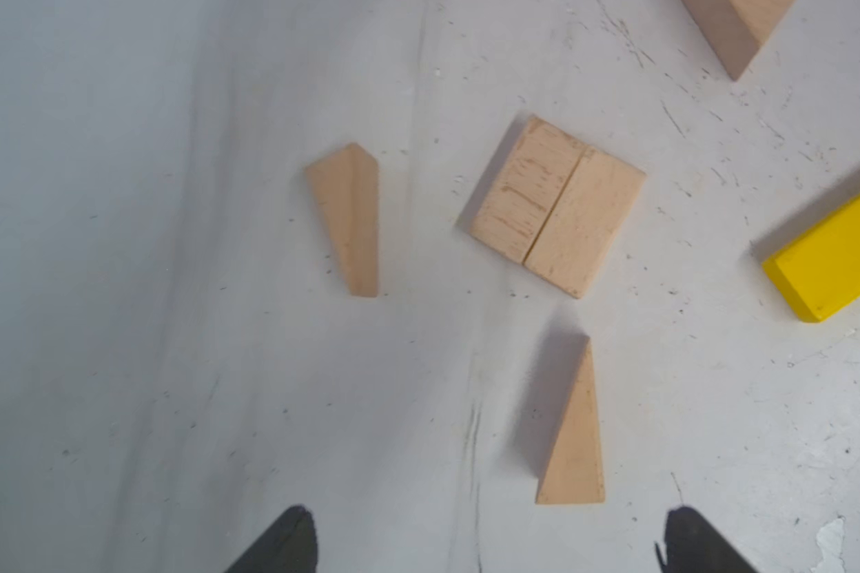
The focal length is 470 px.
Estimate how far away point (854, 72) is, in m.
0.207
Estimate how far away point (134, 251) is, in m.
0.256
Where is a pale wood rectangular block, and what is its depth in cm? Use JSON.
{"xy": [544, 154], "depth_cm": 21.0}
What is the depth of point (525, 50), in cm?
23.1
